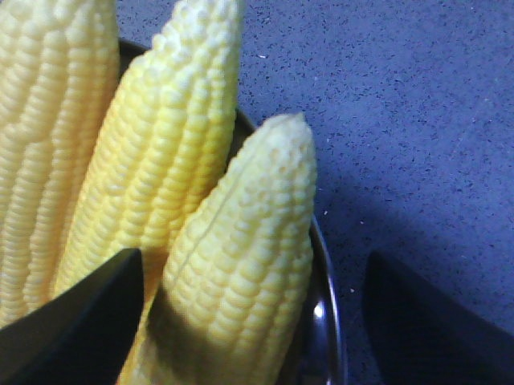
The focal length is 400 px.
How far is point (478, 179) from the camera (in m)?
0.273
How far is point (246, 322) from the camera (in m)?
0.099
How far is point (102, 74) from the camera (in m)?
0.123
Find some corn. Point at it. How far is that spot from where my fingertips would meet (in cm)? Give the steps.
Where the fingertips would meet: at (257, 279), depth: about 12.0 cm
Corn: at (223, 316), depth: about 9.9 cm
Forward = object depth - fingertip depth = 9.9 - 12.0 = -2.1 cm
Right of the fingertips: about -0.8 cm
Down from the fingertips: about 0.4 cm
Distance = sqrt(forward^2 + right^2 + down^2) = sqrt((-2.1)^2 + (-0.8)^2 + 0.4^2) = 2.3 cm
